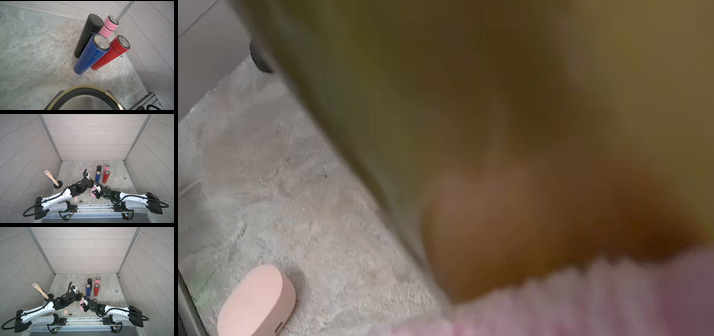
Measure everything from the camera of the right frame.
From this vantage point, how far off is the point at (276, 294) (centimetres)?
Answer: 28.4 cm
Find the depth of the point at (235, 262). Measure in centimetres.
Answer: 34.6 cm
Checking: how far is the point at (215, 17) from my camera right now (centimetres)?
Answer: 56.2 cm
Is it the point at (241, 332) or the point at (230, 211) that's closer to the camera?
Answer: the point at (241, 332)
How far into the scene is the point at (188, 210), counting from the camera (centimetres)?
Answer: 40.7 cm
